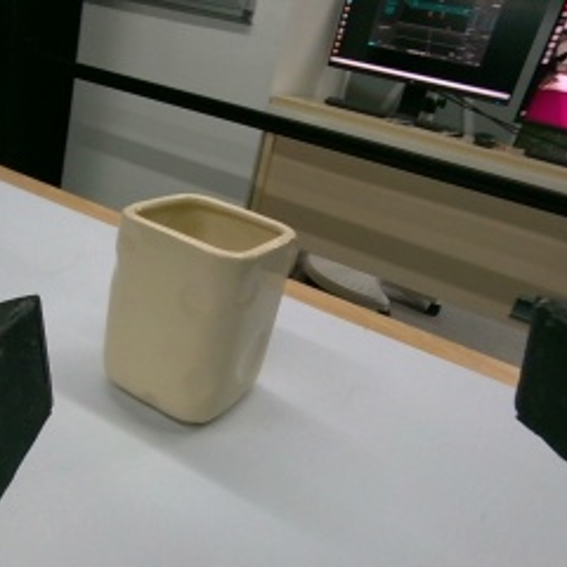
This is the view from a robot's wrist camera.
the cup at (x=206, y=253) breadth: 9.5 cm
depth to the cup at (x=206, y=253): 24.1 cm
